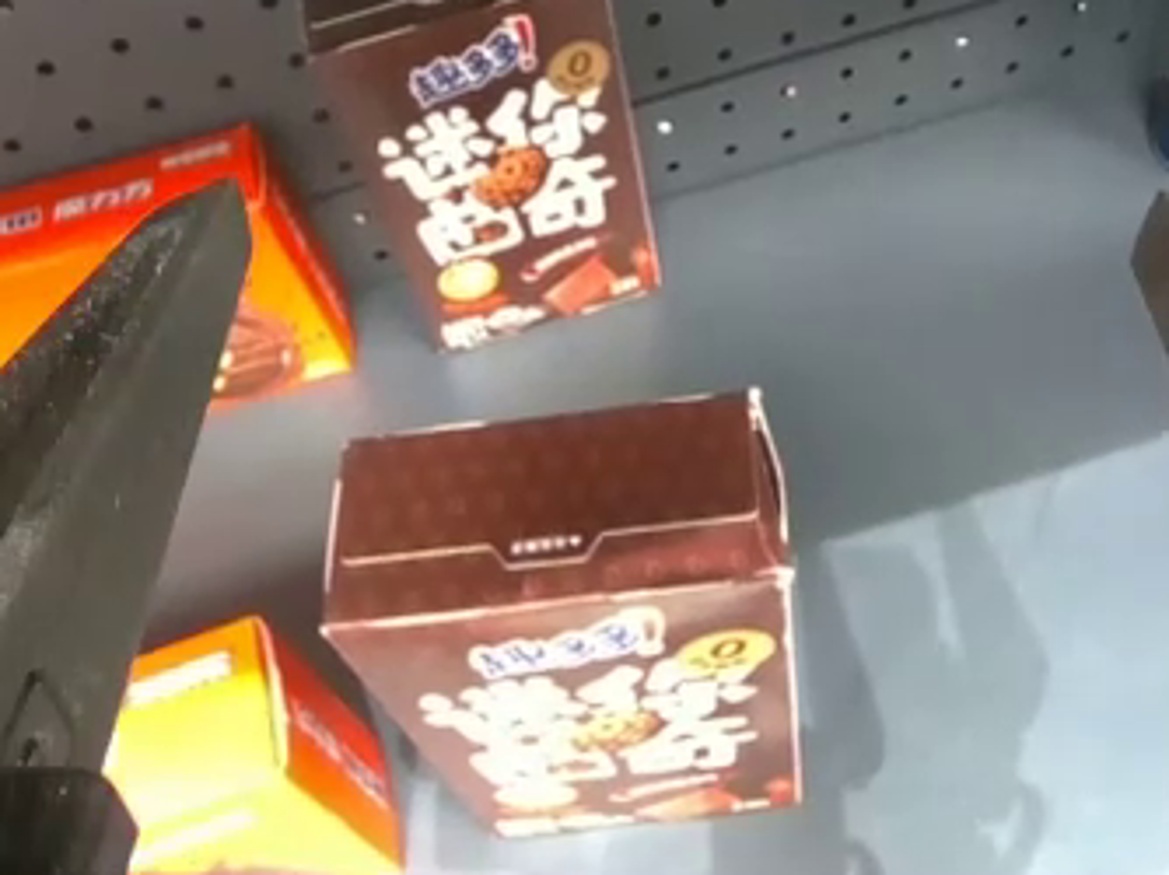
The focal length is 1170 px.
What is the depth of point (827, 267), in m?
0.452
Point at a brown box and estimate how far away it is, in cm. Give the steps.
Pixel: (568, 607)
Edge pixels: (340, 651), (791, 596)
Apparent size = sqrt((791 - 340)^2 + (651 - 596)^2) = 454 px
True size: about 8.6 cm
Depth = focal length * true size / apparent size = 1170 * 8.6 / 454 = 22.2 cm
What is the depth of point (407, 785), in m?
0.345
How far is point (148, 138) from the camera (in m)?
0.401
